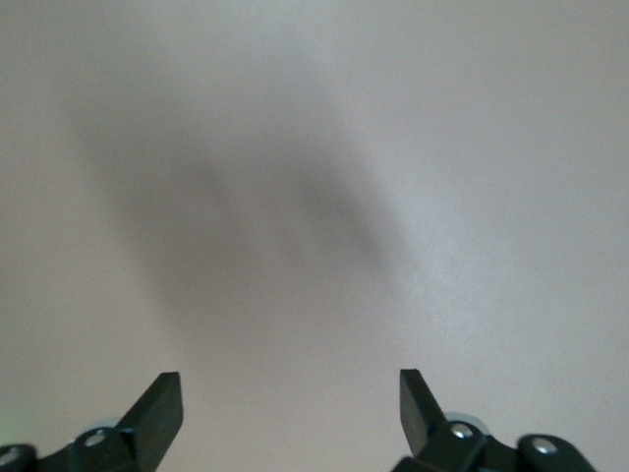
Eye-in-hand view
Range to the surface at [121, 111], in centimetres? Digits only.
44.2

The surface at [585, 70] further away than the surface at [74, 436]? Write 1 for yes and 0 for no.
0

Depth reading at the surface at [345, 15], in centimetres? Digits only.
39.1

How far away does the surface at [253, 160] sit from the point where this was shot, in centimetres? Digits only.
41.6

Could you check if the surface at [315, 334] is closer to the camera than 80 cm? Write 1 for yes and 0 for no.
1

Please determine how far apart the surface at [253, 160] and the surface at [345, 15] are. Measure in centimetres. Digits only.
17.9

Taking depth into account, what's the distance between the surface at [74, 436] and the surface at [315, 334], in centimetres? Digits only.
34.1

